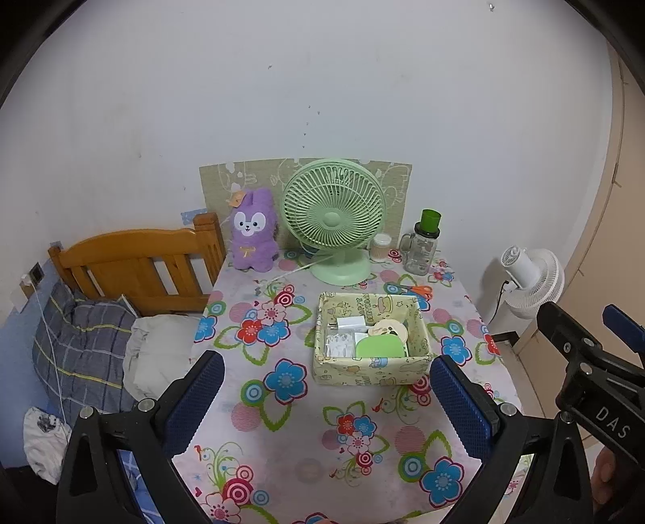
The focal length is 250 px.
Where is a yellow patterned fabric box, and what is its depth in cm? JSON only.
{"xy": [371, 373], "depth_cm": 39.2}
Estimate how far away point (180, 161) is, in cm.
55.2
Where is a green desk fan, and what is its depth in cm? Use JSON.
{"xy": [334, 218], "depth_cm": 47.6}
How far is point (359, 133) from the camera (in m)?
0.557
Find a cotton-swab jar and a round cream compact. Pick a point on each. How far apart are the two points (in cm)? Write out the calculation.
Cotton-swab jar: pixel (381, 245), depth: about 69.2 cm
Round cream compact: pixel (388, 328), depth: about 49.2 cm
Difference across the image: about 20.2 cm
Depth difference = 69.2 - 49.2 = 20.0 cm
Total distance = sqrt(difference across the image^2 + depth difference^2) = sqrt(20.2^2 + 20.0^2) = 28.4 cm
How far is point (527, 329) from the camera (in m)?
1.159
